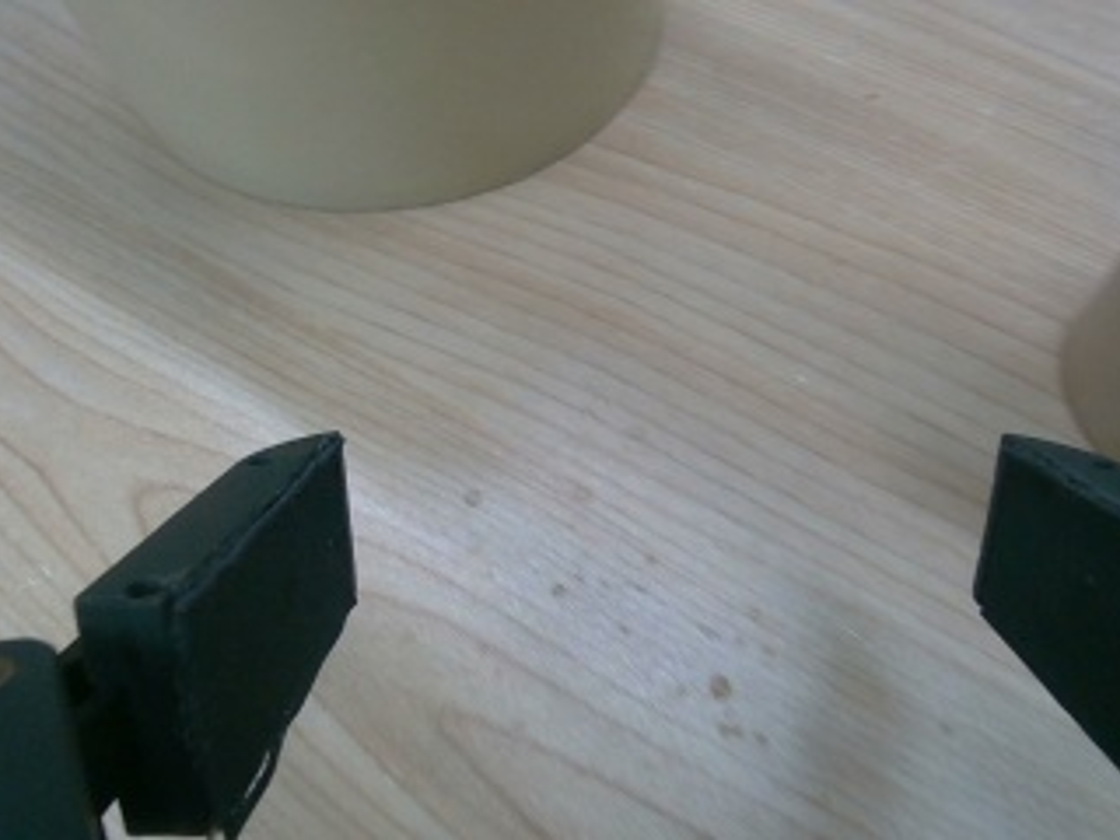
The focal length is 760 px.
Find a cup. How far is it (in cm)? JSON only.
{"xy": [337, 103], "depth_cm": 14.3}
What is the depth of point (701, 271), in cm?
15.9
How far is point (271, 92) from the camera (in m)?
0.141
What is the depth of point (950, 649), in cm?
12.2
